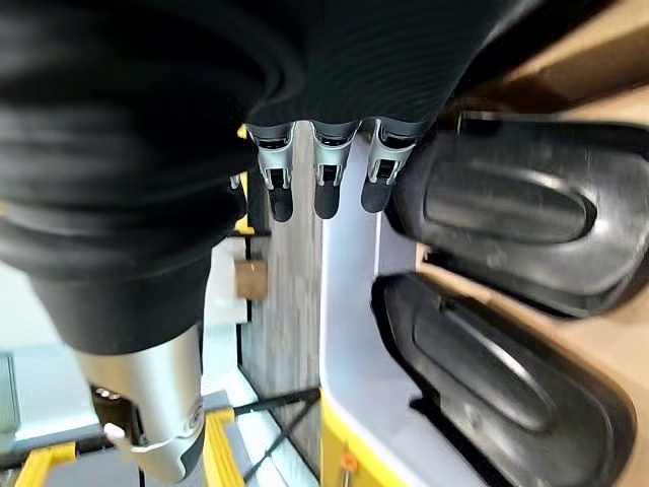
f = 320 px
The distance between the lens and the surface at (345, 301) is 43.9 cm.
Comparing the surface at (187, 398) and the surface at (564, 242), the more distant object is the surface at (564, 242).
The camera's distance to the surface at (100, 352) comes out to 6.4 cm.
